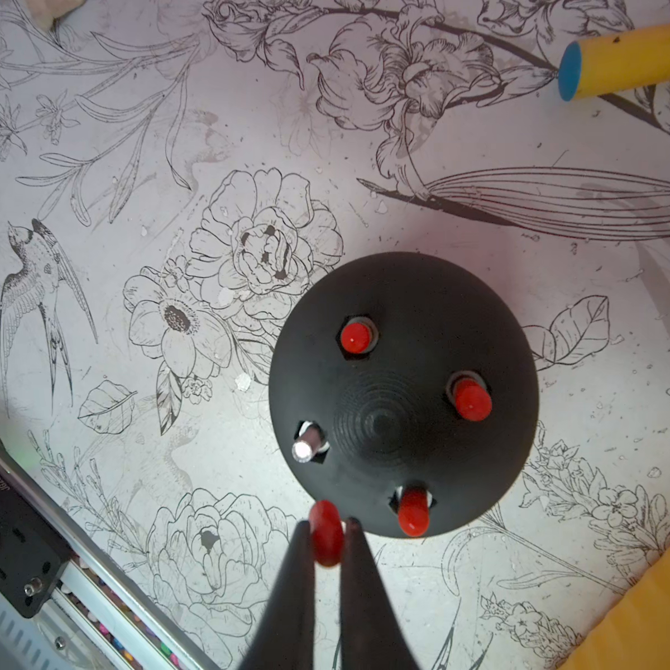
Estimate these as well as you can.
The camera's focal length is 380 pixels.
Tell me the along-axis distance from the gripper's tips to the black dome @ <403, 395>.
0.038 m

Looking at the image, how far left or right of the fingertips is the black dome @ <403, 395>?
Right: 0.025 m

In the robot's wrist image, does the tool tip move up or down to aim at the black dome @ <403, 395>?
Up

